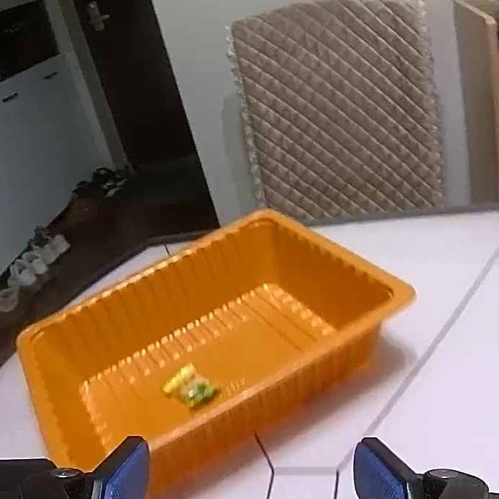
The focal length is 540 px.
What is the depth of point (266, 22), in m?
1.034
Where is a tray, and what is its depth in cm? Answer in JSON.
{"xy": [51, 339], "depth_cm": 46.8}
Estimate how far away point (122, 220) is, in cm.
274.0
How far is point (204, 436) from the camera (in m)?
0.355
